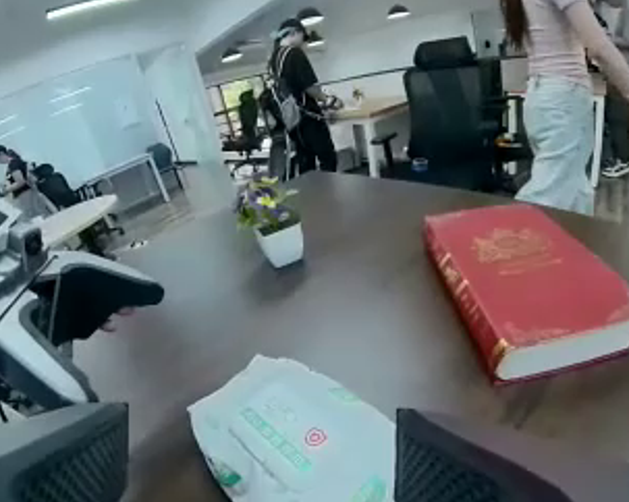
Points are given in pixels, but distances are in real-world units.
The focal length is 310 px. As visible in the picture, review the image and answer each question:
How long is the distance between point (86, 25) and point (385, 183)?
5.583 metres

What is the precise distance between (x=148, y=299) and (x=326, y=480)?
209 millimetres

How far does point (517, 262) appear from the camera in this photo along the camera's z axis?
0.351 m

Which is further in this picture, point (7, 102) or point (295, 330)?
point (7, 102)

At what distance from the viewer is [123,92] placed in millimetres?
4156

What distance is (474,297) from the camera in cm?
32.0

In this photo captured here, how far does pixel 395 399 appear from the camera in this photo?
284 mm

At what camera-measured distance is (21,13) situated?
2719 mm

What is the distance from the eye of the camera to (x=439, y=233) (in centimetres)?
44.3

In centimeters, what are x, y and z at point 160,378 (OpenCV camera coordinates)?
(-19.2, 16.4, 34.9)

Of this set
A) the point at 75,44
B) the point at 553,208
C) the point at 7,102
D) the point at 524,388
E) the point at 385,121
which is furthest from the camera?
the point at 75,44

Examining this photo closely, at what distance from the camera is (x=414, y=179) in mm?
1728

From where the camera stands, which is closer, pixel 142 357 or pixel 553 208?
pixel 142 357

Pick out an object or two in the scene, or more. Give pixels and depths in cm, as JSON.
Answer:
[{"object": "pack", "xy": [297, 457], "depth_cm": 20.5}]

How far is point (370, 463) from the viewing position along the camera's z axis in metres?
0.199

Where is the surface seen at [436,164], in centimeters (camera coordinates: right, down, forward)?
(72.6, -50.3, 180.1)

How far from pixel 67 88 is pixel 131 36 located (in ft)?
4.401

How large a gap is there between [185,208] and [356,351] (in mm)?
4164
